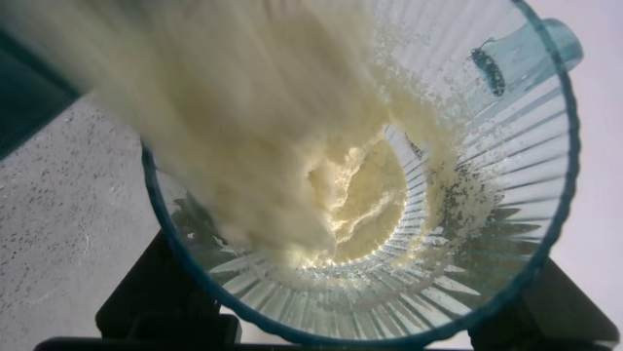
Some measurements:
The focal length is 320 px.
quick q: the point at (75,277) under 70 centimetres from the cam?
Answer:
yes
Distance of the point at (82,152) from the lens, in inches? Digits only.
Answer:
9.4
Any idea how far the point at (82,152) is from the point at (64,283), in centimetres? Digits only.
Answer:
15.6
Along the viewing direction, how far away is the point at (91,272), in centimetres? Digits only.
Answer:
35.3
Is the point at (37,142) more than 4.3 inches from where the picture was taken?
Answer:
yes
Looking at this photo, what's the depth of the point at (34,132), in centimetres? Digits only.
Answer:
18.9
